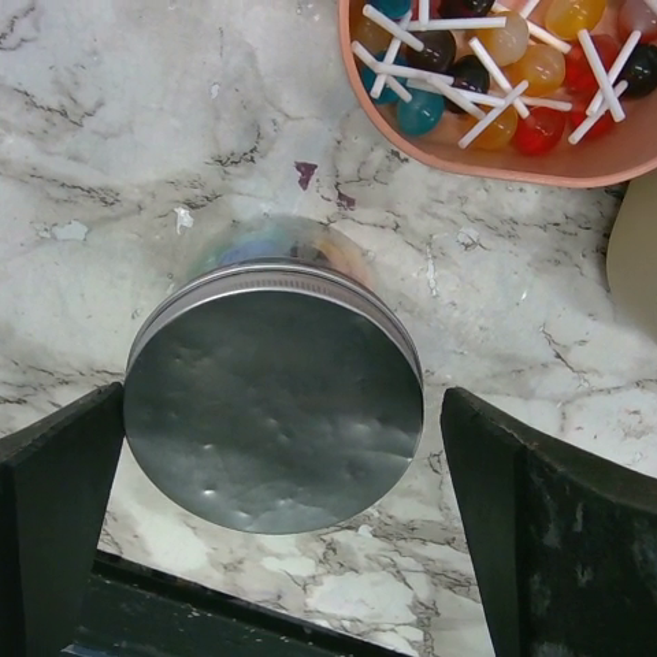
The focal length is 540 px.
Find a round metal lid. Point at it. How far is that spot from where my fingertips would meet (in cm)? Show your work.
Where the fingertips would meet: pixel (281, 402), depth ≈ 14.9 cm
Round metal lid: pixel (275, 403), depth ≈ 14.2 cm
Forward = object depth - fingertip depth = 14.2 - 14.9 = -0.7 cm
Right of the fingertips ≈ -0.1 cm
Down from the fingertips ≈ -0.1 cm
Total distance = sqrt(forward^2 + right^2 + down^2) = sqrt((-0.7)^2 + (-0.1)^2 + (-0.1)^2) = 0.7 cm
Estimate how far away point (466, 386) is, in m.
0.219
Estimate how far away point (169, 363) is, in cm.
13.8
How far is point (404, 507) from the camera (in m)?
0.249
